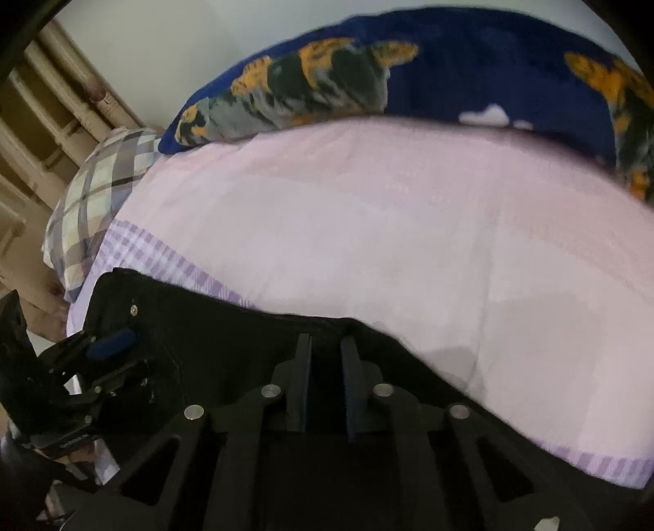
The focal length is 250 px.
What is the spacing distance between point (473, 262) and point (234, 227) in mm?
204

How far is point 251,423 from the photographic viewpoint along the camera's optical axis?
62 millimetres

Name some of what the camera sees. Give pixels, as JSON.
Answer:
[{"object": "plaid pillow", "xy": [94, 204]}]

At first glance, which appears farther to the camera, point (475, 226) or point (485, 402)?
point (475, 226)

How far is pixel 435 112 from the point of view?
0.582 ft

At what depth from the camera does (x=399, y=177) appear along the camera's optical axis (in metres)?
0.183

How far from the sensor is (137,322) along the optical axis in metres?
0.174

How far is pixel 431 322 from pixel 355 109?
0.716 ft

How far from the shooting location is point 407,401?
0.072m

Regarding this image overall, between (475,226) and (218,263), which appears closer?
(475,226)

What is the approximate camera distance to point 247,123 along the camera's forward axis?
279mm

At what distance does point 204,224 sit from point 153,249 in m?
0.099

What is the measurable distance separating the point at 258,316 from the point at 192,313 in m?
0.056

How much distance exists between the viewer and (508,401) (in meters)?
0.095

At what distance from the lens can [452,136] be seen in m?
0.183

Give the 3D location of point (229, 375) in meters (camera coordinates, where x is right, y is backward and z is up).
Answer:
(-0.056, -0.132, -0.057)

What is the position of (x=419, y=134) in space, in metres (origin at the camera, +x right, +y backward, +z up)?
(0.088, -0.196, 0.133)

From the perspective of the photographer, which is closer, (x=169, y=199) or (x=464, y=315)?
(x=464, y=315)
